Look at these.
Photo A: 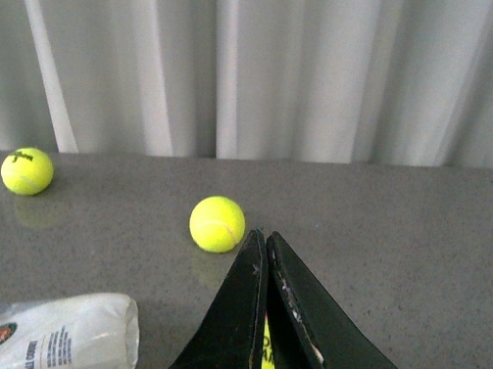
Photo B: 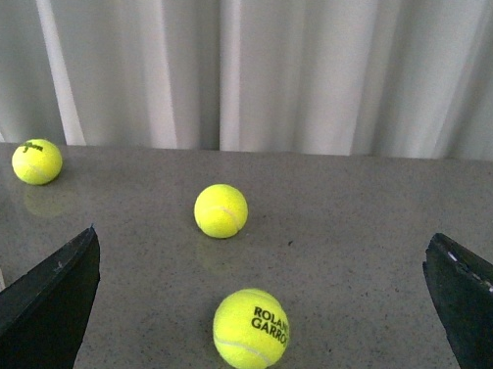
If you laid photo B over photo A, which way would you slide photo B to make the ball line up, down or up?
up
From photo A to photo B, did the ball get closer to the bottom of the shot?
yes
